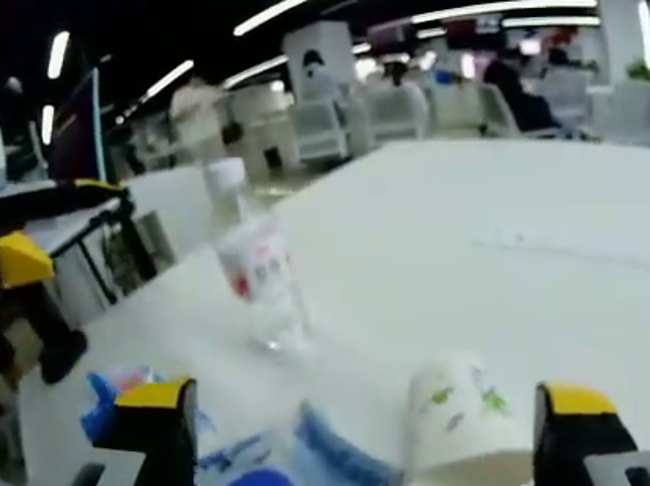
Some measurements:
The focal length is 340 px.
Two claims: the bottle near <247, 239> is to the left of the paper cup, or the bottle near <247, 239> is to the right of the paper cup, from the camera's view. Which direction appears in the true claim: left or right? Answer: left
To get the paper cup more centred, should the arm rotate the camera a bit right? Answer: yes
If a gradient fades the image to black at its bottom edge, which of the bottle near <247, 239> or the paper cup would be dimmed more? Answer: the paper cup
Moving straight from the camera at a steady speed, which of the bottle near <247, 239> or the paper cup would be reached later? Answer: the bottle
